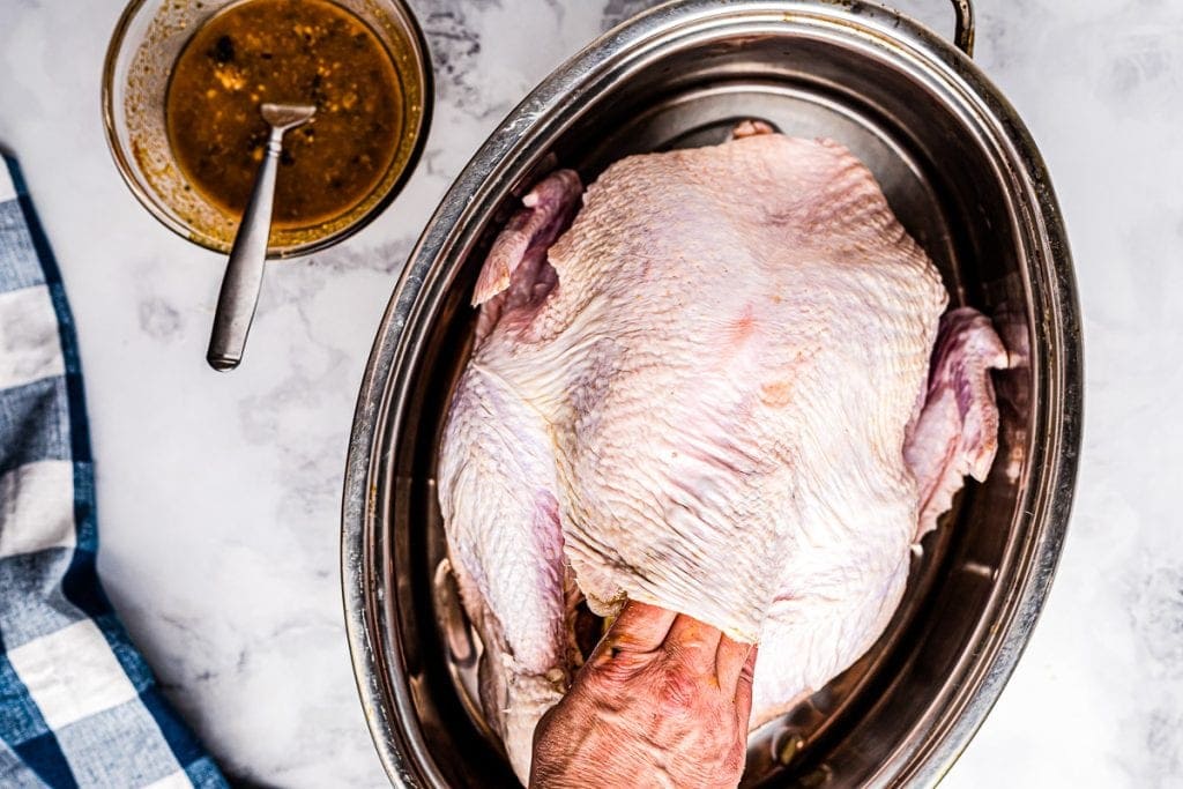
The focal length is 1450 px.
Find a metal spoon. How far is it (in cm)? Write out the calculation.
Position in the image: (251, 246)
Endpoints: (220, 369), (287, 104)
Size in the image = √((287 - 220)² + (369 - 104)²) = 273 px
Physical size ≈ 13.0 cm
Depth = focal length · physical size / size in the image = 1450 · 13.0 / 273 = 69.0 cm
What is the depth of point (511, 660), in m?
0.66
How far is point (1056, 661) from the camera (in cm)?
76.5
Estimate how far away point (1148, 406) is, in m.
0.76
